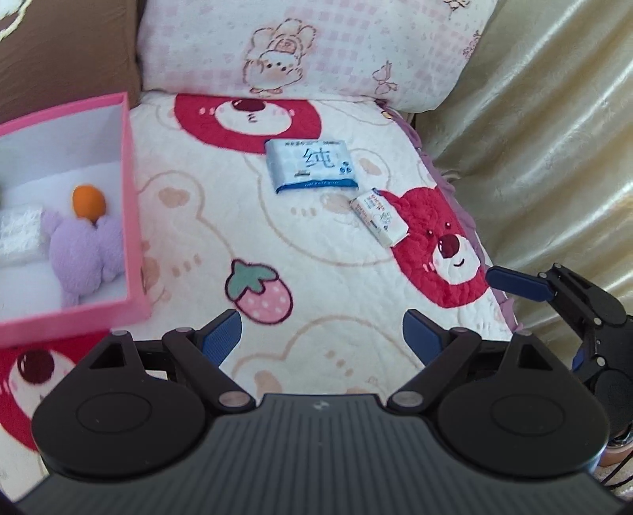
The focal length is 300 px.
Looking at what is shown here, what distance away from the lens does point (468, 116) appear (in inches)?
26.65

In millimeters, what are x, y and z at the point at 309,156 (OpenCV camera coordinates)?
(-13, -118, 385)

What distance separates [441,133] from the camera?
29.87 inches

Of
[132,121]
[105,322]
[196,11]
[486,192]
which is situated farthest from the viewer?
[486,192]

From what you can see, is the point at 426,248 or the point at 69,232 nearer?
the point at 69,232

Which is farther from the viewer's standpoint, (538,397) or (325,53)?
(325,53)

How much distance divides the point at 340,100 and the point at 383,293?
0.345 meters

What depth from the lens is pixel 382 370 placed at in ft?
1.034

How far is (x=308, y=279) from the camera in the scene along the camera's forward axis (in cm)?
33.4

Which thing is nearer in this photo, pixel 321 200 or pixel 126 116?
pixel 126 116

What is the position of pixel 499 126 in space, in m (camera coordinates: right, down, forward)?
(0.480, -0.315, 0.636)

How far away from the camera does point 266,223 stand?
342mm

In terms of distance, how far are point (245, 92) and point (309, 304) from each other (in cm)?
32.1

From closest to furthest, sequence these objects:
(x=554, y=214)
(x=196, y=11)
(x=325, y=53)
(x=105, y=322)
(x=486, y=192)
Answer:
(x=105, y=322), (x=196, y=11), (x=325, y=53), (x=554, y=214), (x=486, y=192)

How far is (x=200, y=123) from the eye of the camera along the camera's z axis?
357 millimetres

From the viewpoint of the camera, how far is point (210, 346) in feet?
0.343

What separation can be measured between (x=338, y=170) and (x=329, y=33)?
21.5cm

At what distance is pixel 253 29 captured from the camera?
1.013ft

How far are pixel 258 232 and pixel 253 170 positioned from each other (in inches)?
3.40

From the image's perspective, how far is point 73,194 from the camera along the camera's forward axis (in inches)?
9.24

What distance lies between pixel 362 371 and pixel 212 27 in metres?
0.454

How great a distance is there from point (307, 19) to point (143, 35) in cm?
22.5

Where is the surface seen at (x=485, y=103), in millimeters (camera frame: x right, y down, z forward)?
(435, -369, 621)
